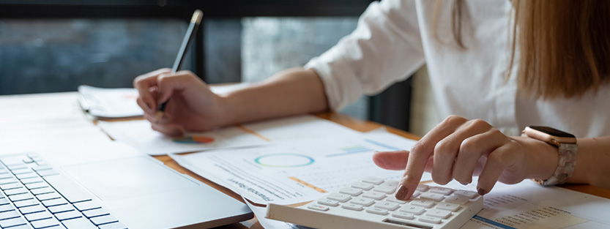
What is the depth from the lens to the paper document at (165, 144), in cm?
91.2
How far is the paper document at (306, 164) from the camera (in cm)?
75.5
